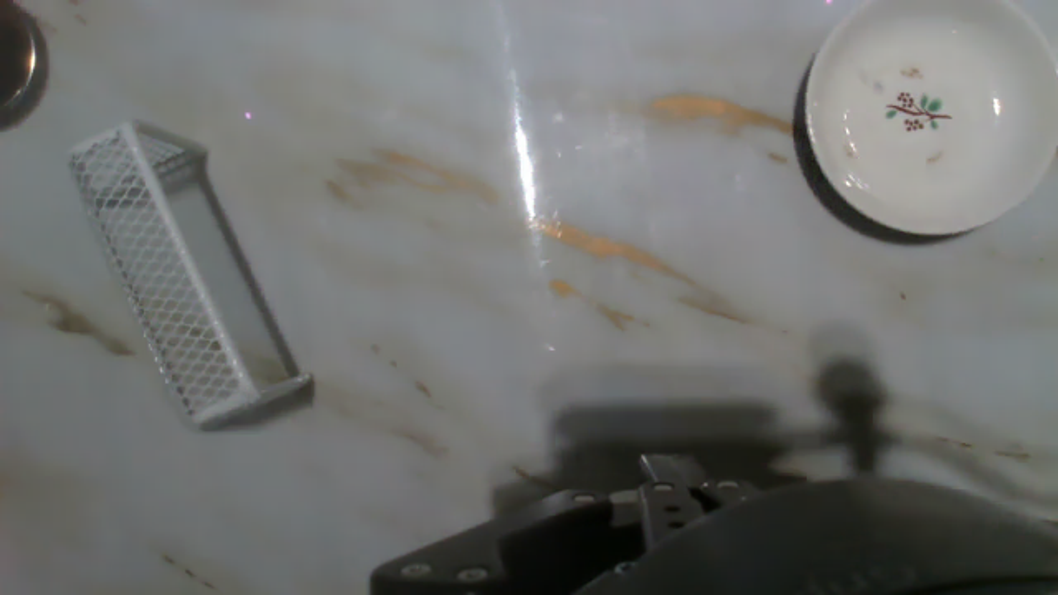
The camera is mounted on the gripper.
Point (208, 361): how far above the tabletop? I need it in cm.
5.5
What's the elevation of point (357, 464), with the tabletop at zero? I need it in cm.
0.0
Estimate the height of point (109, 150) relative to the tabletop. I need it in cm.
5.8
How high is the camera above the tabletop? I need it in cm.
32.7
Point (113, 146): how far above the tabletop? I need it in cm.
6.0
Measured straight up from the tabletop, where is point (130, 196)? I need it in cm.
5.3
